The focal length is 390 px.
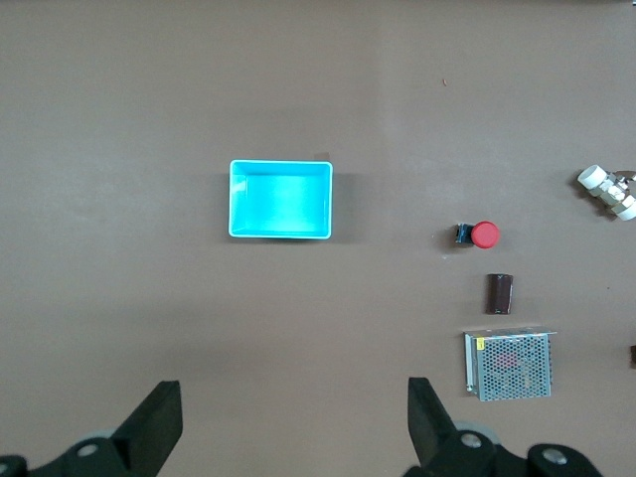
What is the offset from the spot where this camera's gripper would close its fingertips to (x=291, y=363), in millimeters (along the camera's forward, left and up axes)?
(449, 37, -130)

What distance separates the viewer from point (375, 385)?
0.613 meters

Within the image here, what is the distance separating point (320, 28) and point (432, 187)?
30.4 centimetres

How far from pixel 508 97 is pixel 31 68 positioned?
29.58 inches

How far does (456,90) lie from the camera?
600mm

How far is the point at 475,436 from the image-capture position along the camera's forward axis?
105 millimetres

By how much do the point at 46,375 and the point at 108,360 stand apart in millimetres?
105

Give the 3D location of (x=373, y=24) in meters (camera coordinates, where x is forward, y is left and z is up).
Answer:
(0.596, -0.081, 0.341)

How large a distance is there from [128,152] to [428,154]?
1.552 feet

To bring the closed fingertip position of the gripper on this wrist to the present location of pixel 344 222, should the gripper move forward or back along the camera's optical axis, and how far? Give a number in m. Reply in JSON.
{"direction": "forward", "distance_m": 0.443}

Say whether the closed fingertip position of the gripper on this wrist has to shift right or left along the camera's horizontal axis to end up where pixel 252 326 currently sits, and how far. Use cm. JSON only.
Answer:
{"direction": "left", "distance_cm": 9.8}

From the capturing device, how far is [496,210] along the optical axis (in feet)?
1.985

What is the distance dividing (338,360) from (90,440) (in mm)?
532

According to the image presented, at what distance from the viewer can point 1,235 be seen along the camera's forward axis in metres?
0.610

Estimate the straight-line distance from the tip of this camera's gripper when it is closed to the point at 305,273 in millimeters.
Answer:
445

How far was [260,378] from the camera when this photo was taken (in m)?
0.614

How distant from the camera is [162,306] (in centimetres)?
61.2

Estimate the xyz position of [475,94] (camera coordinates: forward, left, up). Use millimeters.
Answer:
(600, -242, 232)

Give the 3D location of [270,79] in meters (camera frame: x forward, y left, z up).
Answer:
(0.600, 0.079, 0.256)

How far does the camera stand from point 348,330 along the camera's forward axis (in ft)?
2.006

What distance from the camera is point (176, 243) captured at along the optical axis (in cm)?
60.9

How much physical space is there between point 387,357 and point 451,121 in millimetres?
385
